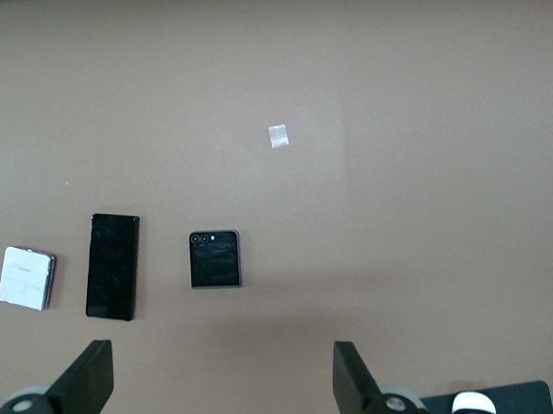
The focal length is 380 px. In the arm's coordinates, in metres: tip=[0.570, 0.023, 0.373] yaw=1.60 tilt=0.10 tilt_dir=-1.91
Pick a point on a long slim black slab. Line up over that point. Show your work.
Long slim black slab: at (114, 267)
Spot straight below the gripper: (265, 237)
Error right in the picture ≈ -0.225 m
Error up in the picture ≈ -0.042 m
Picture right, in the arm's axes = (cos(yaw), sin(yaw)) = (cos(1.60), sin(1.60)) = (-0.029, 1.000)
Picture up, in the arm's axes = (-sin(yaw), cos(yaw)) = (-1.000, -0.029)
Move = error right × picture right + error up × picture up = -0.225 × (-0.029, 1.000) + (-0.042) × (-1.000, -0.029) = (0.049, -0.224) m
Target = tip + move = (0.570, 0.023) + (0.049, -0.224) = (0.619, -0.201) m
Distance to move = √(0.049² + (-0.224)²) = 0.229 m
Already lined up (within 0.02 m)? 0.229 ≥ 0.02, so no
